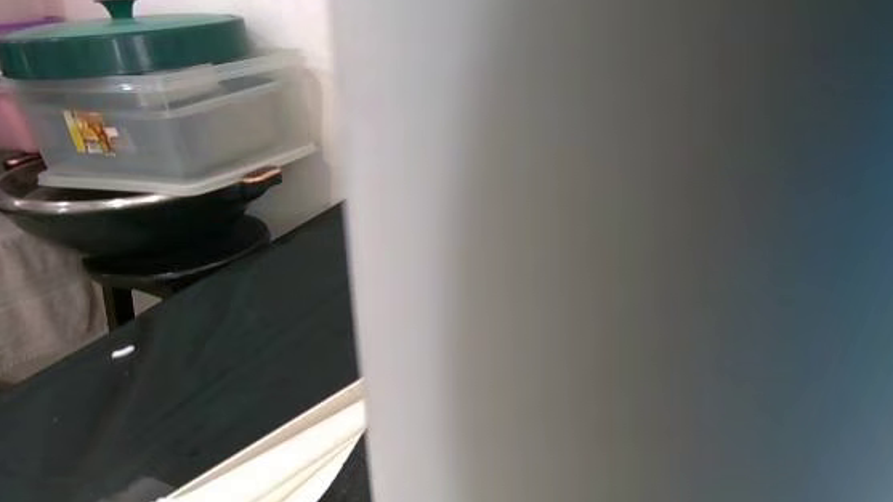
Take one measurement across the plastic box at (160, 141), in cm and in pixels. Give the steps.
Real size ~ 9.9 cm
Endpoints: (153, 74), (165, 186)
Size in pixels = sqrt((165 - 153)**2 + (186 - 74)**2) = 113 px
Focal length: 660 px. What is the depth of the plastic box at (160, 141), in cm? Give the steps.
Depth = focal length * real size / size in pixels = 660 * 9.9 / 113 = 57.8 cm
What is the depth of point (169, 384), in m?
0.575
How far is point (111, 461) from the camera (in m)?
0.483
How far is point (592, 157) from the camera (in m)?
0.050
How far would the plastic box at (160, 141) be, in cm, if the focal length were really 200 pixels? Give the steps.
Depth = focal length * real size / size in pixels = 200 * 9.9 / 113 = 17.5 cm
